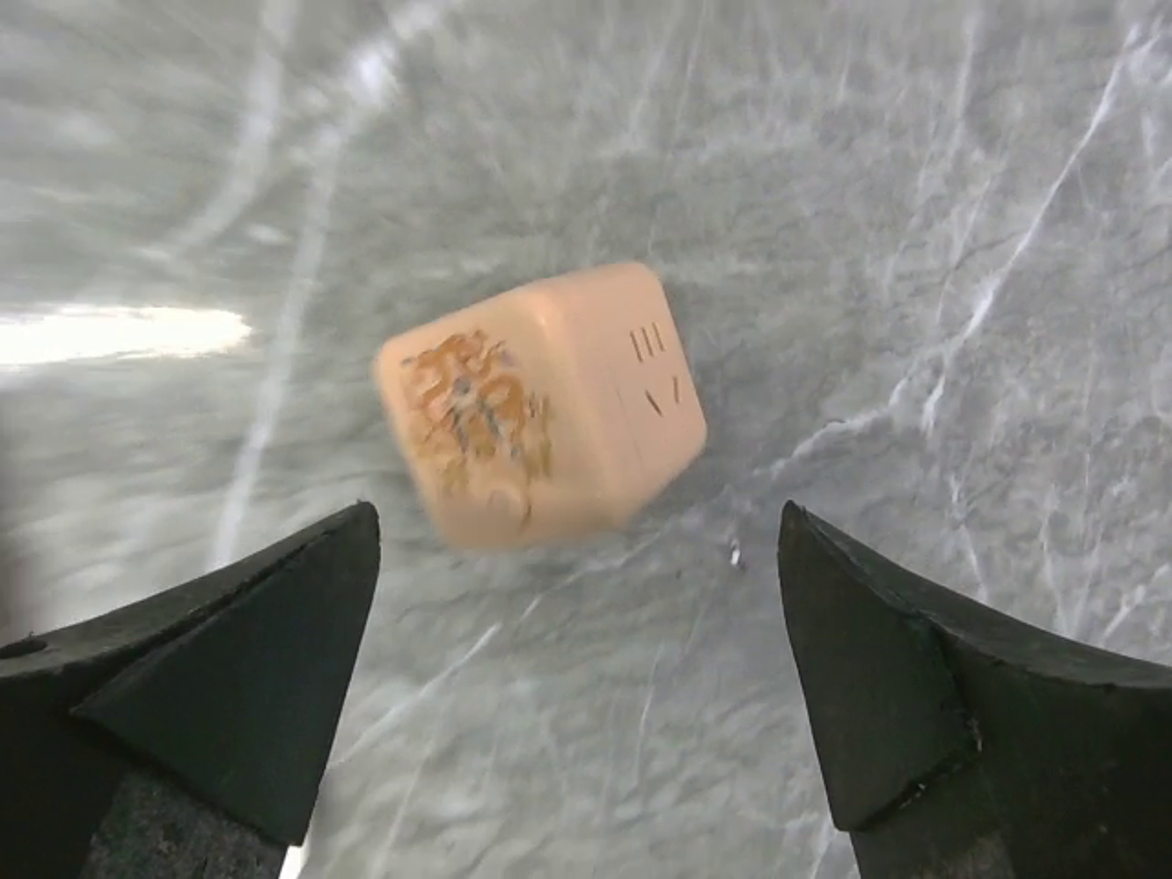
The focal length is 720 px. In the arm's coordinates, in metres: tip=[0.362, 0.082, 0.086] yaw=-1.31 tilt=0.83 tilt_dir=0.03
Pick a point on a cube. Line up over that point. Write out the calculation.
Cube: at (542, 403)
Going straight down, the gripper lands at: (566, 518)
Gap right in the picture: about -0.005 m
Gap up in the picture: about 0.024 m
Picture right, in the arm's axes = (cos(yaw), sin(yaw)) = (cos(-1.31), sin(-1.31)) = (0.258, -0.966)
Picture up, in the arm's axes = (-sin(yaw), cos(yaw)) = (0.966, 0.258)
Move = gap right * picture right + gap up * picture up = -0.005 * (0.258, -0.966) + 0.024 * (0.966, 0.258) = (0.022, 0.011) m
New position = tip + move = (0.362, 0.082) + (0.022, 0.011) = (0.384, 0.093) m
Length of the move = sqrt(0.022^2 + 0.011^2) = 0.025 m
Lined up already (within 0.02 m)? 0.025 >= 0.02, so no
